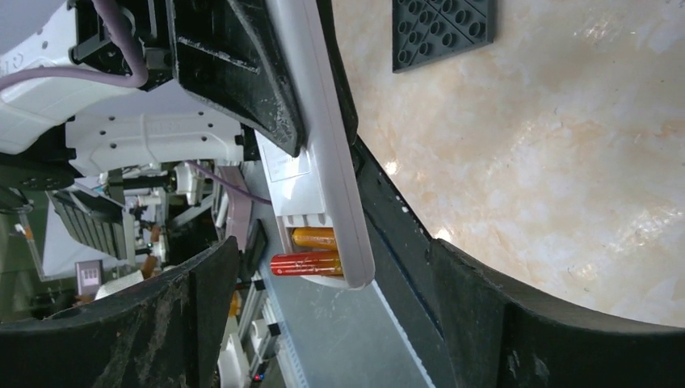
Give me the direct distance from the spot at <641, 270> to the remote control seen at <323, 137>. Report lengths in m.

About 0.243 m, straight-line.

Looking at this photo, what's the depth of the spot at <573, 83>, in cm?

I'd estimate 25.9 cm.

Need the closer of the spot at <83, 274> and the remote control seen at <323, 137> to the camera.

the remote control seen at <323, 137>

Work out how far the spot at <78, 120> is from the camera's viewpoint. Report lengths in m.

Estimated at 0.396 m.

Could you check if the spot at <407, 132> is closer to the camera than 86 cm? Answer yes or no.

yes

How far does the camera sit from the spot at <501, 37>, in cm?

The spot at <501, 37> sits about 30.5 cm away.

